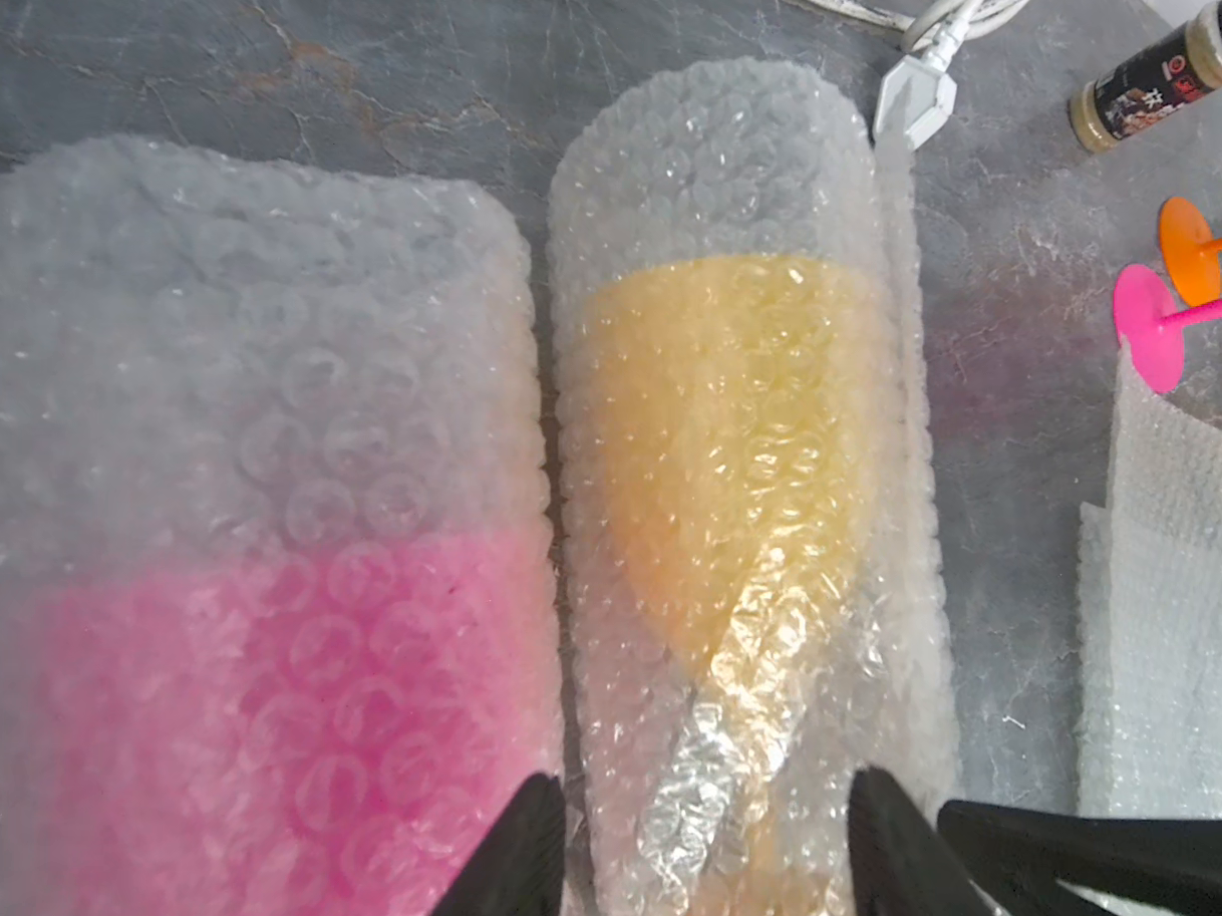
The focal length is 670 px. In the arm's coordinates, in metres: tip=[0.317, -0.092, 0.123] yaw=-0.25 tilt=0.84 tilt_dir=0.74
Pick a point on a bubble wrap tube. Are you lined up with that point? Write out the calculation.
Bubble wrap tube: pixel (733, 235)
Going straight down, the gripper lands at: (493, 683)
Offset right in the picture ≈ 0.029 m
Offset up in the picture ≈ 0.102 m
Picture right, in the arm's axes = (cos(yaw), sin(yaw)) = (cos(-0.25), sin(-0.25)) = (0.969, -0.247)
Picture up, in the arm's axes = (-sin(yaw), cos(yaw)) = (0.247, 0.969)
Move = offset right × picture right + offset up × picture up = 0.029 × (0.969, -0.247) + 0.102 × (0.247, 0.969) = (0.053, 0.092) m
Target = tip + move = (0.317, -0.092) + (0.053, 0.092) = (0.370, 0.000) m
Length of the move = √(0.053² + 0.092²) = 0.106 m
Lined up (within 0.02 m)? 0.106 ≥ 0.02, so no
